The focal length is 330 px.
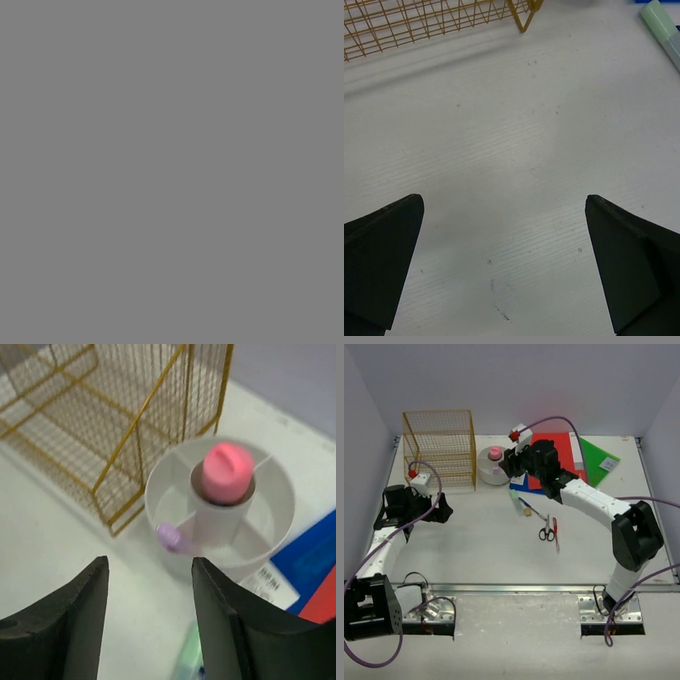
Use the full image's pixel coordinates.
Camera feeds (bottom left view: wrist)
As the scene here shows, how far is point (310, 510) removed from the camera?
0.417m

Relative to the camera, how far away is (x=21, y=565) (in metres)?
0.387

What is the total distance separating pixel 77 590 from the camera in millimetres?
100

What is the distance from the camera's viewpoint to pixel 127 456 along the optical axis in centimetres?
45.6

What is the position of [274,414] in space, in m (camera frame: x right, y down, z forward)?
(0.160, -0.147, 0.494)

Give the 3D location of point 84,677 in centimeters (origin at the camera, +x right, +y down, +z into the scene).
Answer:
(-2.4, 4.8, 9.1)

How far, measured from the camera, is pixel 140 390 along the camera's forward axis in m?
0.520

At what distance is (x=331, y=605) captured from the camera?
0.351 metres

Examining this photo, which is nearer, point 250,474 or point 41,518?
point 250,474

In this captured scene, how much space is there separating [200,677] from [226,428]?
33.5 cm

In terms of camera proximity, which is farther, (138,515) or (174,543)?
(138,515)

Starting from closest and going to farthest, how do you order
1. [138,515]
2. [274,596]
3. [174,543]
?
[174,543] < [274,596] < [138,515]

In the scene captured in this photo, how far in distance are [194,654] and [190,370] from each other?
28.5cm

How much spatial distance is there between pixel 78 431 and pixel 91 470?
0.254ft

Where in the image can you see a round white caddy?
(233, 560)

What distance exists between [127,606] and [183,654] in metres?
0.080

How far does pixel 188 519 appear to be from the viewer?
0.313 meters

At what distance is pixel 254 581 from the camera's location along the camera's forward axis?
14.25 inches
